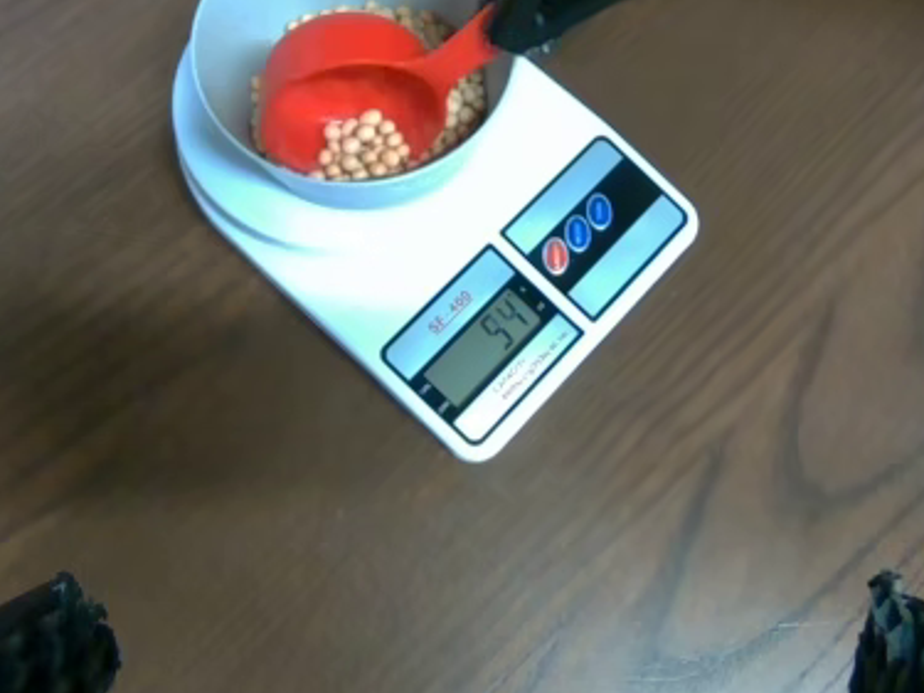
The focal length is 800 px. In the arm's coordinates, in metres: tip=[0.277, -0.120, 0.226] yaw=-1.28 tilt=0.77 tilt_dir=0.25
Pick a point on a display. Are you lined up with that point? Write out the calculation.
Display: at (508, 321)
Going straight down, the gripper lands at: (461, 622)
Gap right in the image ≈ 0.017 m
Gap up in the image ≈ 0.120 m
Image right, in the arm's axes = (cos(yaw), sin(yaw)) = (cos(-1.28), sin(-1.28)) = (0.287, -0.958)
Image up, in the arm's axes = (-sin(yaw), cos(yaw)) = (0.958, 0.287)
Move = gap right × image right + gap up × image up = 0.017 × (0.287, -0.958) + 0.120 × (0.958, 0.287) = (0.120, 0.018) m
New position = tip + move = (0.277, -0.120) + (0.120, 0.018) = (0.397, -0.102) m
Distance to move = √(0.120² + 0.018²) = 0.121 m
Lined up (within 0.02 m)? 0.121 ≥ 0.02, so no
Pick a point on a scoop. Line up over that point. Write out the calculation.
Scoop: at (348, 67)
Going straight down, the gripper lands at: (461, 622)
Gap right in the image ≈ -0.042 m
Gap up in the image ≈ 0.174 m
Image right, in the arm's axes = (cos(yaw), sin(yaw)) = (cos(-1.28), sin(-1.28)) = (0.287, -0.958)
Image up, in the arm's axes = (-sin(yaw), cos(yaw)) = (0.958, 0.287)
Move = gap right × image right + gap up × image up = -0.042 × (0.287, -0.958) + 0.174 × (0.958, 0.287) = (0.155, 0.090) m
New position = tip + move = (0.277, -0.120) + (0.155, 0.090) = (0.432, -0.030) m
Distance to move = √(0.155² + 0.090²) = 0.179 m
Lined up before the move (within 0.02 m)? 0.179 ≥ 0.02, so no
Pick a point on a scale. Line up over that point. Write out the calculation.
Scale: at (469, 284)
Going straight down, the gripper lands at: (461, 622)
Gap right in the image ≈ 0.001 m
Gap up in the image ≈ 0.134 m
Image right, in the arm's axes = (cos(yaw), sin(yaw)) = (cos(-1.28), sin(-1.28)) = (0.287, -0.958)
Image up, in the arm's axes = (-sin(yaw), cos(yaw)) = (0.958, 0.287)
Move = gap right × image right + gap up × image up = 0.001 × (0.287, -0.958) + 0.134 × (0.958, 0.287) = (0.129, 0.037) m
New position = tip + move = (0.277, -0.120) + (0.129, 0.037) = (0.406, -0.083) m
Distance to move = √(0.129² + 0.037²) = 0.134 m
Lined up before the move (within 0.02 m)? 0.134 ≥ 0.02, so no
